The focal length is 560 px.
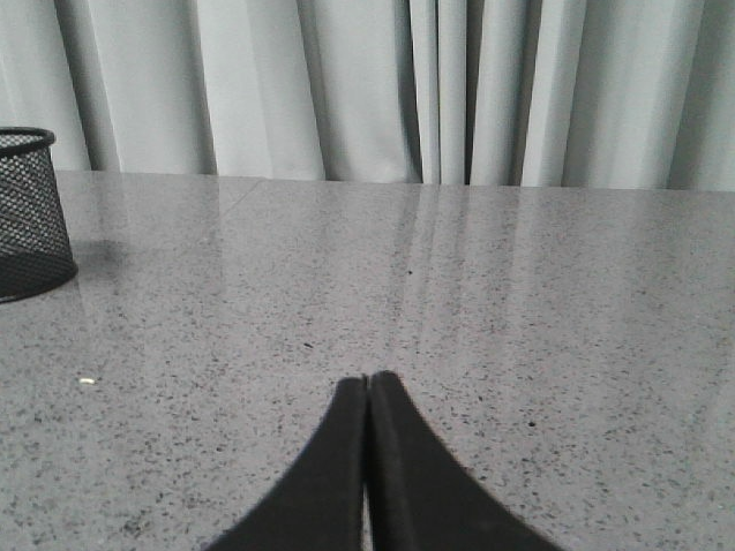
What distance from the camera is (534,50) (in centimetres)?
59.9

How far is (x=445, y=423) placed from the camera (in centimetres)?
26.0

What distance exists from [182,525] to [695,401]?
235 millimetres

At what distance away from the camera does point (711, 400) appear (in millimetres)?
275

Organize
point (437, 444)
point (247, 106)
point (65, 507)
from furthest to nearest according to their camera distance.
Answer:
1. point (247, 106)
2. point (65, 507)
3. point (437, 444)

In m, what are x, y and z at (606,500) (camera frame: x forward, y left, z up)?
(0.218, -0.091, -0.086)

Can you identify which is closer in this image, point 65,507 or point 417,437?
point 417,437

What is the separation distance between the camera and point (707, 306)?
36.6cm

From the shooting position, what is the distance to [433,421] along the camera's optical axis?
0.855 feet

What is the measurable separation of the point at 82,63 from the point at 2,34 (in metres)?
0.081

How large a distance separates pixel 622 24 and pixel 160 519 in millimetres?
606

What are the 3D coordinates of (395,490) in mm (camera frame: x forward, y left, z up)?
(74, -4, -28)

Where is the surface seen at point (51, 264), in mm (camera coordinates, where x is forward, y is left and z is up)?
(384, 212, 7)

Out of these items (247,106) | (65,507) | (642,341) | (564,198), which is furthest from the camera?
(247,106)

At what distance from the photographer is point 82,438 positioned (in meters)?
0.251

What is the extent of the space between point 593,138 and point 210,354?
513 millimetres

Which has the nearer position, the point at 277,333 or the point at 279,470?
the point at 279,470

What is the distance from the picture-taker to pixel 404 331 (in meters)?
0.335

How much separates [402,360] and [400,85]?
411 millimetres

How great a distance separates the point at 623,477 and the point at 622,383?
69 millimetres

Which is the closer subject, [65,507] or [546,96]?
[65,507]

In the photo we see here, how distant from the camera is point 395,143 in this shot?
0.656 meters

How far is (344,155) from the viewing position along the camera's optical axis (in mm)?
671
